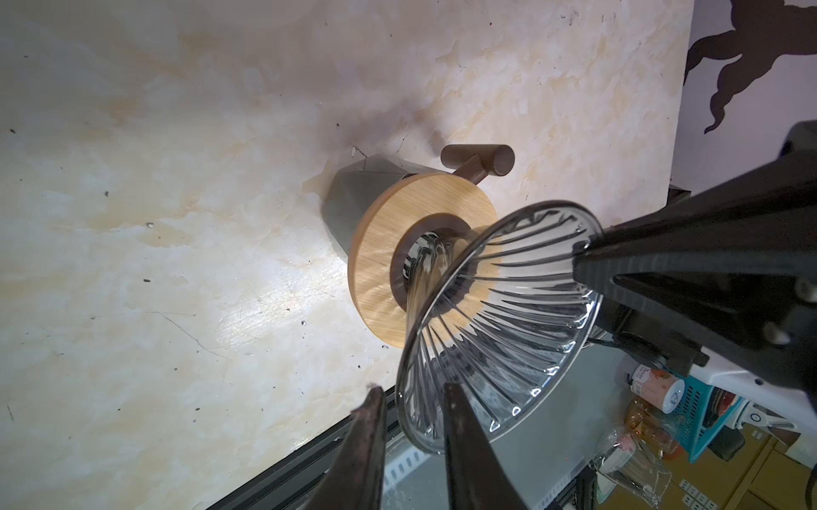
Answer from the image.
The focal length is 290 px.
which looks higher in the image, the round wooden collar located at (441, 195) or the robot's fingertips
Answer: the round wooden collar located at (441, 195)
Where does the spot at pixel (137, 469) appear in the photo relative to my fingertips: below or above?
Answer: below
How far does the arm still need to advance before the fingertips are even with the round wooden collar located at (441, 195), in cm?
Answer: 8.9 centimetres
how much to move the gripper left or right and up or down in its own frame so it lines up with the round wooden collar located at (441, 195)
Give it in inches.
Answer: right: 0.7 inches, then up: 1.5 inches
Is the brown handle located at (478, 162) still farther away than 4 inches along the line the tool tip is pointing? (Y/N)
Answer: Y
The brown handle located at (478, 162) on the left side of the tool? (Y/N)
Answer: N
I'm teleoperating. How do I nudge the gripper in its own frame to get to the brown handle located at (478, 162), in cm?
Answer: right: 4.7 centimetres, then up: 4.6 centimetres, then forward: 13.6 centimetres
